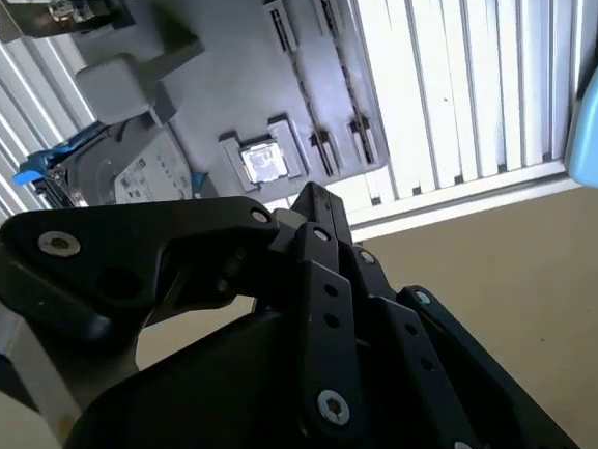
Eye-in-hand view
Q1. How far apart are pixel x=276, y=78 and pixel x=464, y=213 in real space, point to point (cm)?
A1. They're about 22.2 centimetres apart.

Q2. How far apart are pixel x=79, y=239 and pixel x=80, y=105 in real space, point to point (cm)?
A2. They're about 33.4 centimetres apart.

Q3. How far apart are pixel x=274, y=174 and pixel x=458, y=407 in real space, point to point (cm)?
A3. They're about 30.3 centimetres apart.

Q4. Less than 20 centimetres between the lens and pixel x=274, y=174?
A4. No.

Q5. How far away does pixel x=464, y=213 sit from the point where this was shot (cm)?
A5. Looks like 40.1 centimetres.

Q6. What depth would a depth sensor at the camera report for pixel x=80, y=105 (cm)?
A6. Estimated at 35.3 centimetres.

